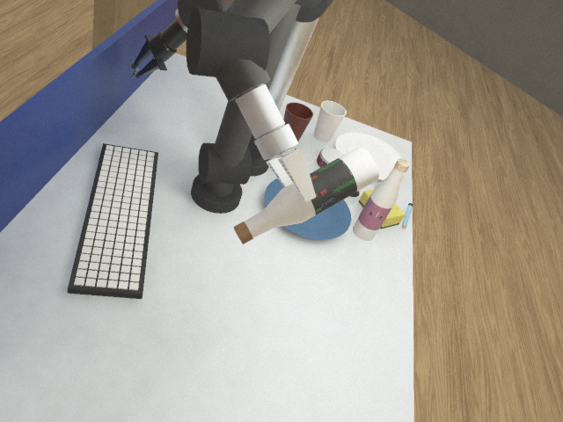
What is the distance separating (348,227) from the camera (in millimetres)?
1227

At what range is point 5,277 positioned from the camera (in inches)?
35.06

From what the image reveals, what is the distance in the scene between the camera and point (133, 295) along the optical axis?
926 millimetres

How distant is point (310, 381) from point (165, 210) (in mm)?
488

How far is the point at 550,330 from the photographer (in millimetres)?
2184

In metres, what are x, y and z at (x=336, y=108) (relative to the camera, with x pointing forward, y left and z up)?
(1.502, -0.166, 0.309)

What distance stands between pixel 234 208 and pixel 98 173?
0.315 m

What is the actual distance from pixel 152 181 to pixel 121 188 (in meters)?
0.076

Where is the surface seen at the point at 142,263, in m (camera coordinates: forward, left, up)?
(0.980, 0.273, -0.102)

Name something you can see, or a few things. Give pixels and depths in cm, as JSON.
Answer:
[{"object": "bottle", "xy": [325, 190], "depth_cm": 73.5}, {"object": "cup", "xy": [328, 120], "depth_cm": 145.5}, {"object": "keyboard", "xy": [116, 225], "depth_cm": 102.6}]

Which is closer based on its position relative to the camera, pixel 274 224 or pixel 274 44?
pixel 274 224

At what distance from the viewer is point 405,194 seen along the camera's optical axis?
144.1 centimetres

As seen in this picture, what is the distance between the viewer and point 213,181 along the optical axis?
1.103 m

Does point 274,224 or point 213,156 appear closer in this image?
point 274,224

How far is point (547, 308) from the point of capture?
2286mm

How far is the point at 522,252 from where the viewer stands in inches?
100.11

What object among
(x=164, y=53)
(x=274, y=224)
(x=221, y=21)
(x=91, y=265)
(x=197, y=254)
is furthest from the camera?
(x=164, y=53)

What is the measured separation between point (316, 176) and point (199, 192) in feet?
1.529
